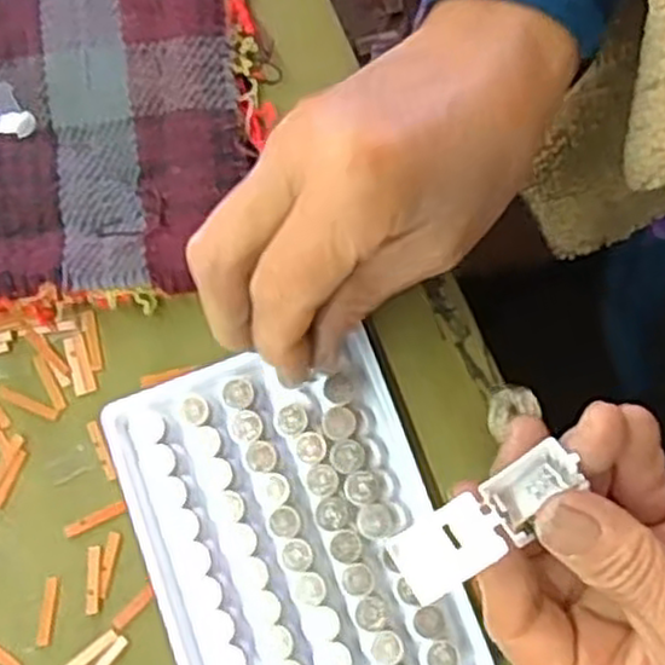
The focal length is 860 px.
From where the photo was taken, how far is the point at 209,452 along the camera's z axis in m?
0.291

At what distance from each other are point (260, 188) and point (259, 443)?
9.1 centimetres

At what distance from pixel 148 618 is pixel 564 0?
0.241m

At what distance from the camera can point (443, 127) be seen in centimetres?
23.9

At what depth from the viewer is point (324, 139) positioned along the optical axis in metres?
0.233

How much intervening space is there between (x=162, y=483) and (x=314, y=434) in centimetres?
5.3

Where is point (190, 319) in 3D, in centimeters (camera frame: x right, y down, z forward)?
(-4.9, -0.4, 31.2)

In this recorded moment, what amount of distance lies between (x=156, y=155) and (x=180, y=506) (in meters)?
0.122

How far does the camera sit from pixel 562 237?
41.8cm

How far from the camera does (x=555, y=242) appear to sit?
420 millimetres

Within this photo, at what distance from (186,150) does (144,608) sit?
0.157m

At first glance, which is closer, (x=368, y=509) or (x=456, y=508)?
(x=456, y=508)

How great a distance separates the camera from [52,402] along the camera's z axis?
0.313 metres

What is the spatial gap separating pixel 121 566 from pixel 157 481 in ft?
0.102

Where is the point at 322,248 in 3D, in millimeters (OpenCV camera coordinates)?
(-2, -22, 232)

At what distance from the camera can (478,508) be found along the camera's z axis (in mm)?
228

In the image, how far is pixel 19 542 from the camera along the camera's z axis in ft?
0.987

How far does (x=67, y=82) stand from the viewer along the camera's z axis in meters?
0.324

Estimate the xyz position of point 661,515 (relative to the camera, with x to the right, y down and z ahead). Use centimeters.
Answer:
(9.8, 5.5, 24.6)
